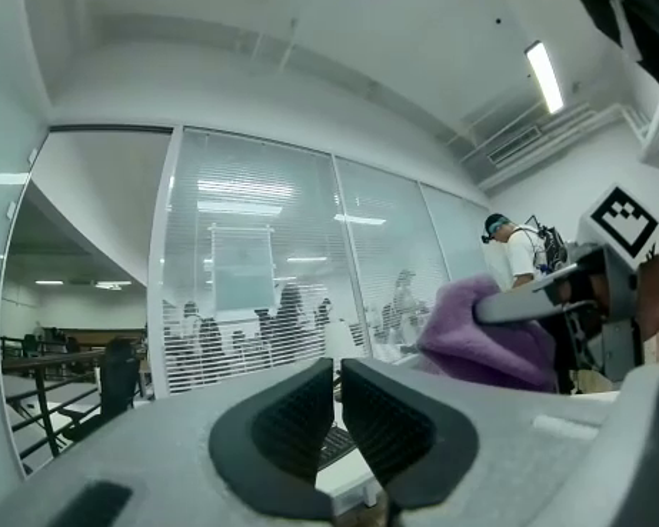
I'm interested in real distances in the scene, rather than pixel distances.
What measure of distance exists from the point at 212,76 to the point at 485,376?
2.107 m

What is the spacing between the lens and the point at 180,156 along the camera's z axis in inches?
39.58

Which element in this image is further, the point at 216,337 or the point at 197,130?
the point at 197,130

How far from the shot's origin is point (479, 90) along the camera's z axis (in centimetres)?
187.1

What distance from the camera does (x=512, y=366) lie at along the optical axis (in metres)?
0.143

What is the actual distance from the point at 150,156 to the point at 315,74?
171.7cm

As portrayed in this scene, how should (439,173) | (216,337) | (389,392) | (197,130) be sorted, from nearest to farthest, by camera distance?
(389,392) < (216,337) < (197,130) < (439,173)

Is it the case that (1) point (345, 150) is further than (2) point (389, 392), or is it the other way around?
(1) point (345, 150)

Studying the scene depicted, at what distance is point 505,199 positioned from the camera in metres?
3.033

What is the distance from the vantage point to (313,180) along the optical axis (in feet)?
4.607

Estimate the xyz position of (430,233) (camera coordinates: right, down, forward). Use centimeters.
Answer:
(97.2, -28.5, 193.9)

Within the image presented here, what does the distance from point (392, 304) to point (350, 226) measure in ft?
2.001

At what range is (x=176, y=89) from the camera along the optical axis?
1039mm

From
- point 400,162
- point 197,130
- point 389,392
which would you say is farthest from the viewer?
point 400,162

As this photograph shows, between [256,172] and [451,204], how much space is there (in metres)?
2.258

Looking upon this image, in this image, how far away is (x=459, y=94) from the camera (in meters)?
1.966

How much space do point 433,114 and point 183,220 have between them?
9.866 ft

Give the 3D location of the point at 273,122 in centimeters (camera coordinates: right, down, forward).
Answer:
(-40.9, -102.0, 136.6)

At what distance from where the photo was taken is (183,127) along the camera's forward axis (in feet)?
3.392

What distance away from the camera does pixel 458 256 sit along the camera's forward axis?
83.46 inches

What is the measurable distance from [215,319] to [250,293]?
0.209m

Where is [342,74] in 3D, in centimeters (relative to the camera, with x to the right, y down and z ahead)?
(11.9, -191.4, 175.6)

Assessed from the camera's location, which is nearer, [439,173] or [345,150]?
[345,150]
